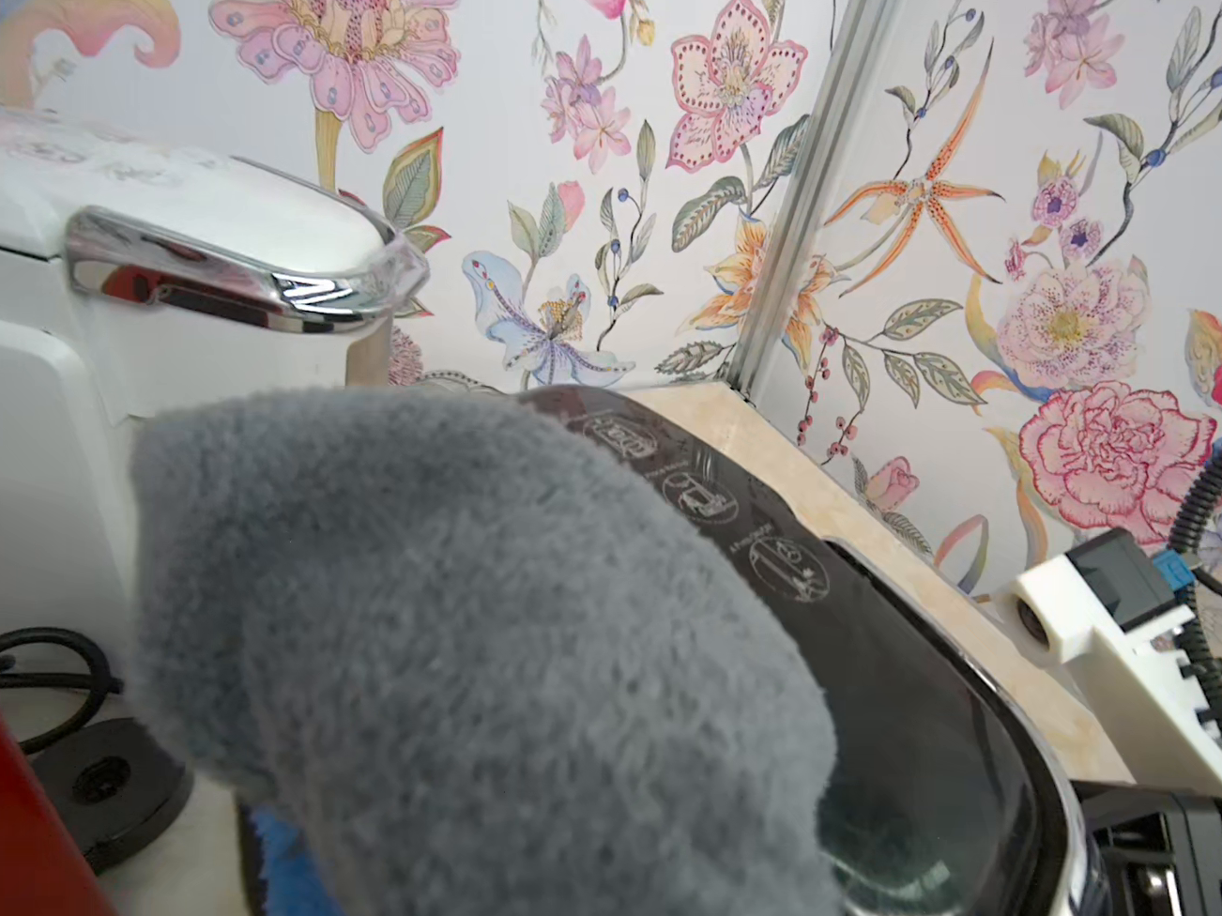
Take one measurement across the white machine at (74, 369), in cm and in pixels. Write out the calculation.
Actual size ≈ 21.5 cm
Endpoints: (18, 627), (125, 135)
Size in the image = √((125 − 18)² + (627 − 135)²) = 504 px
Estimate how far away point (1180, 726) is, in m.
0.203
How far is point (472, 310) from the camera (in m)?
0.601
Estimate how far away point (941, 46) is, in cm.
62.2
